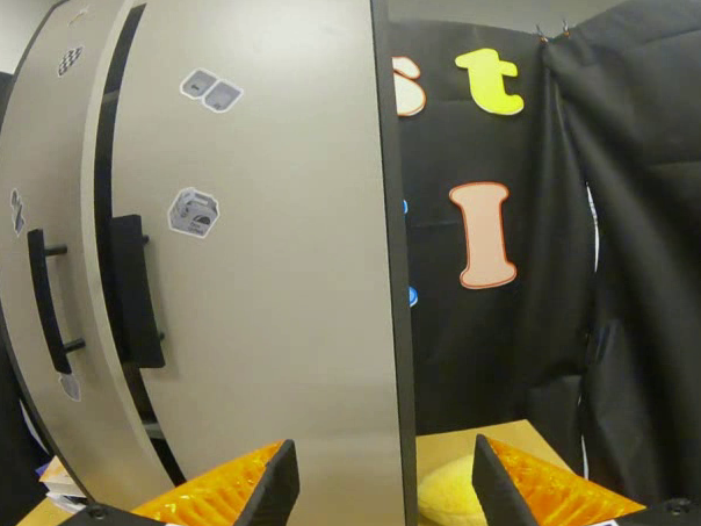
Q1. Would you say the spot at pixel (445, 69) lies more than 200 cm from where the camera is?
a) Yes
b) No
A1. b) No

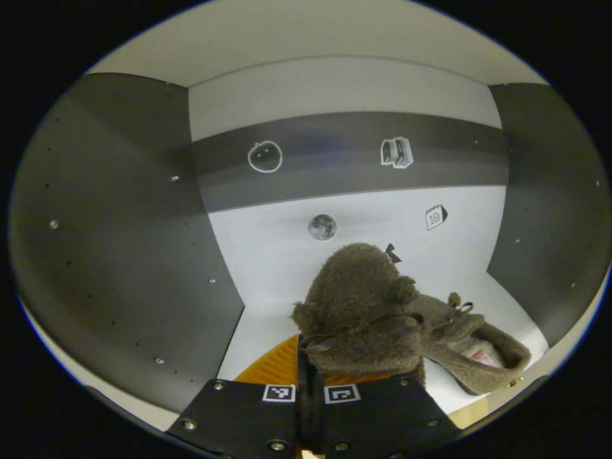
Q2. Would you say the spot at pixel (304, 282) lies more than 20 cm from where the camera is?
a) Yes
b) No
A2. a) Yes

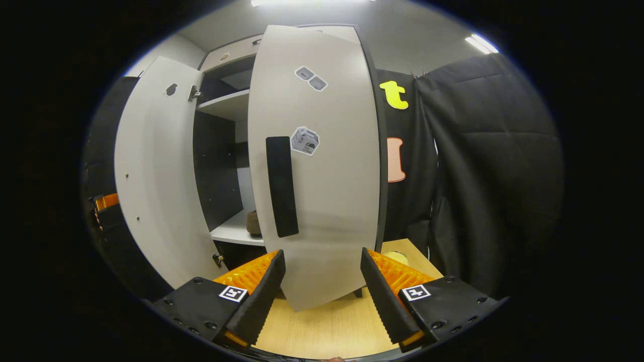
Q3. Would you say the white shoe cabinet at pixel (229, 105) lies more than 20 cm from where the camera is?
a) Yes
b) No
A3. a) Yes

